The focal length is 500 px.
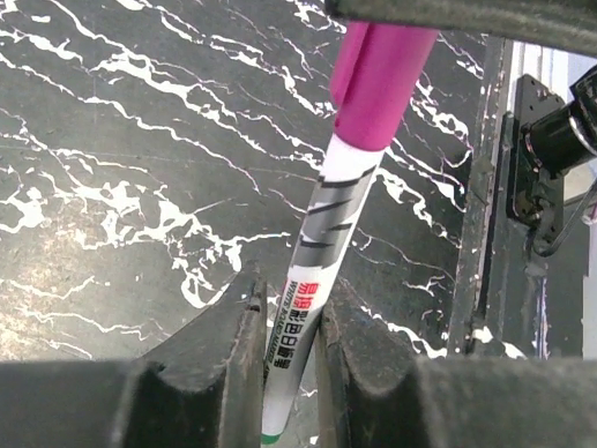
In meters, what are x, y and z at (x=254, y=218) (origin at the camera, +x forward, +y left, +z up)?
(0.361, 0.032, 0.004)

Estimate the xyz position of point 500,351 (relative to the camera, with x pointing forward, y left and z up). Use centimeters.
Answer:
(42.6, -17.2, -10.8)

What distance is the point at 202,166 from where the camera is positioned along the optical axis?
35.6cm

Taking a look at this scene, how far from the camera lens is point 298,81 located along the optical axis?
1.389 feet

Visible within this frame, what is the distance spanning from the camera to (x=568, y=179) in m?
0.549

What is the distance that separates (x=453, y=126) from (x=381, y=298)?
0.686ft

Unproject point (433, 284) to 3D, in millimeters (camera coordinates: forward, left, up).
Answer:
(418, -113, -50)

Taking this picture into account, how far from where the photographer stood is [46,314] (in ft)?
0.923

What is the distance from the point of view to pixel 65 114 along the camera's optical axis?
323 mm

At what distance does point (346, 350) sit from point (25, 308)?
0.834 feet

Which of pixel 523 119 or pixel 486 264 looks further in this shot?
pixel 523 119

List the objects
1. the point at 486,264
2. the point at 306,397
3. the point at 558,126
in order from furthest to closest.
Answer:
the point at 558,126 > the point at 486,264 > the point at 306,397

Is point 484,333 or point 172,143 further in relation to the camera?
point 484,333

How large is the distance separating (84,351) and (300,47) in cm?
30.1

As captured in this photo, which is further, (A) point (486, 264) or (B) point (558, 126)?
(B) point (558, 126)

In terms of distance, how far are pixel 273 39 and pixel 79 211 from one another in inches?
8.78

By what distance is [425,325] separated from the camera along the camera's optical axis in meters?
0.400

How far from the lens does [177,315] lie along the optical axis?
12.36 inches

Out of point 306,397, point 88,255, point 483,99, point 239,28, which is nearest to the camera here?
point 88,255

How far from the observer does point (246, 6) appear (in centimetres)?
42.5

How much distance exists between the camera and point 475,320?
16.74 inches

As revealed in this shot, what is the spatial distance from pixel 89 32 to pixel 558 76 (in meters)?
0.543

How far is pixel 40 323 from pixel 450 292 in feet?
1.012
